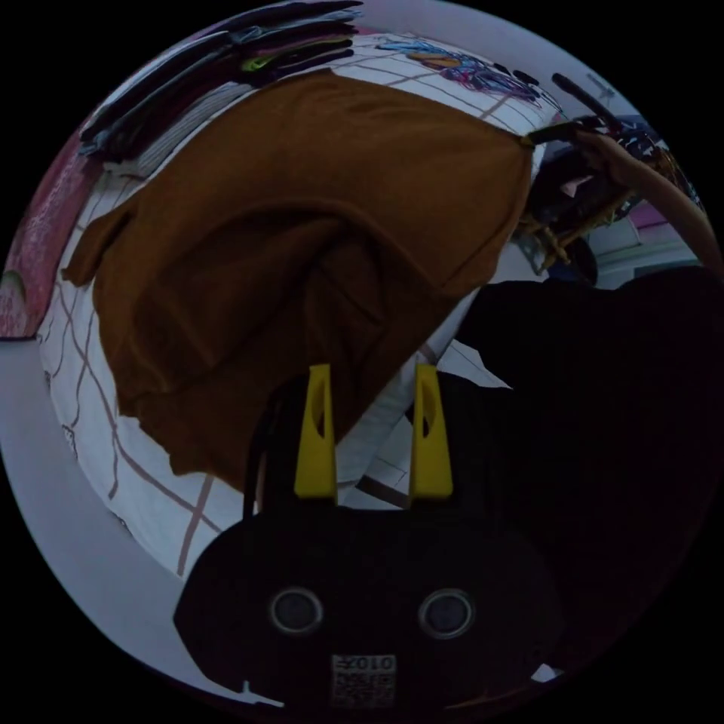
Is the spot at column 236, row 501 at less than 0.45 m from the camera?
yes

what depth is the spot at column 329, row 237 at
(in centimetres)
14.7 cm

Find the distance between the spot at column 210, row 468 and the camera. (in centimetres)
18.9 cm

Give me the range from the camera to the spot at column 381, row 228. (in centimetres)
13.2 cm

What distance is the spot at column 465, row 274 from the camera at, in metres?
0.162 m

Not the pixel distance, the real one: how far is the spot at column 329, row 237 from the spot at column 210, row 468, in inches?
10.5 in

